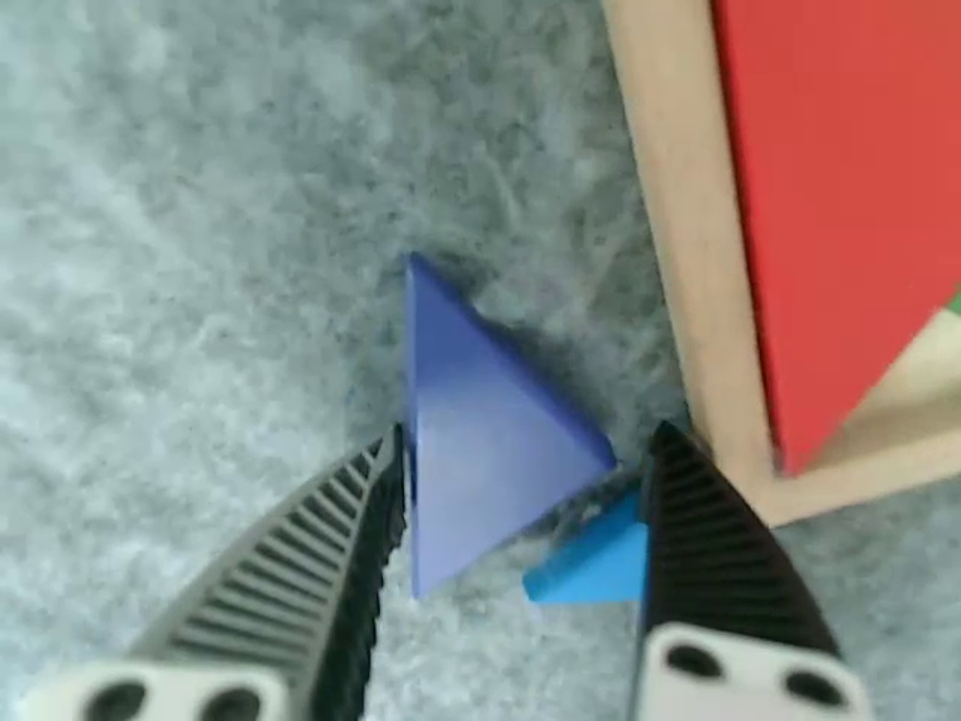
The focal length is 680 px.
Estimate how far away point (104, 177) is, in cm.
9.5
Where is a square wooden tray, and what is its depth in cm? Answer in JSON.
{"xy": [676, 226], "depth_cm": 9.3}
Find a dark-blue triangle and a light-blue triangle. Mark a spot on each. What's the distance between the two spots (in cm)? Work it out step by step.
Dark-blue triangle: at (481, 436), depth: about 10.6 cm
Light-blue triangle: at (593, 564), depth: about 12.2 cm
Gap in the image plane: about 3.2 cm
Depth gap = 12.2 - 10.6 = 1.6 cm
Total distance = sqrt(gap in the image plane^2 + depth gap^2) = sqrt(3.2^2 + 1.6^2) = 3.6 cm
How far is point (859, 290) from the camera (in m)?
0.099
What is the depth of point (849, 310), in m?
0.100
